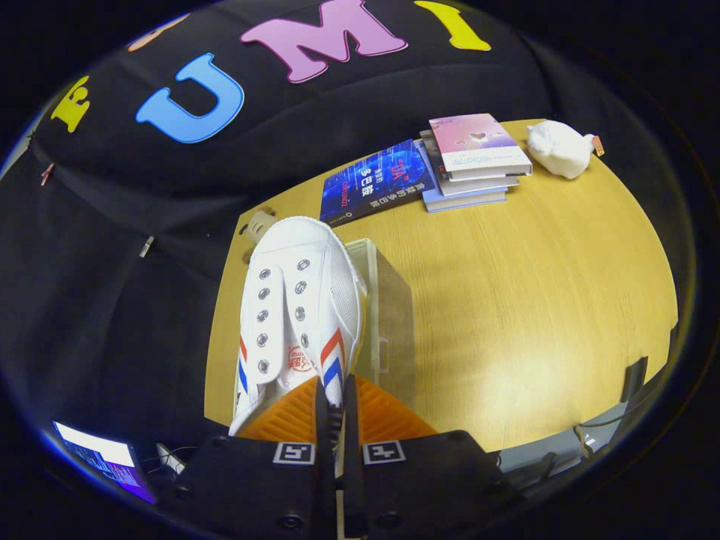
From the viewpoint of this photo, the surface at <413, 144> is 48.4 cm away.
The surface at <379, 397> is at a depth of 10.9 cm.
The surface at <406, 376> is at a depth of 29.0 cm.
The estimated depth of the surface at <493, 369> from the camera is 28.4 cm.
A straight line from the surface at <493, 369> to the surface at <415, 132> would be 72.9 cm long.
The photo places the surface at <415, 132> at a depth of 63.2 cm.
